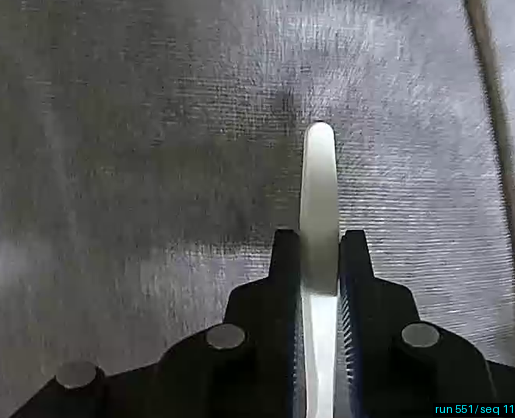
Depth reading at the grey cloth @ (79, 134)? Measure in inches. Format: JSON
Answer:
{"value_in": 5.2}
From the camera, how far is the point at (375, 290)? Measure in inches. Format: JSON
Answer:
{"value_in": 3.8}
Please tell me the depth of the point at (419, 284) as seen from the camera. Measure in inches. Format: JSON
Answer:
{"value_in": 6.3}
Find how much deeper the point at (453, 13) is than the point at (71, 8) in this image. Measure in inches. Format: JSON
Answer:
{"value_in": 0.9}
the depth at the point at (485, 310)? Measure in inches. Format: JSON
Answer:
{"value_in": 6.6}
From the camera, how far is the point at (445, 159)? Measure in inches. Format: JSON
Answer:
{"value_in": 6.1}
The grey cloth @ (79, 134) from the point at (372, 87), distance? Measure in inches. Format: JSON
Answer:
{"value_in": 3.6}
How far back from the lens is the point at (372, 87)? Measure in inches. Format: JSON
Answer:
{"value_in": 5.8}
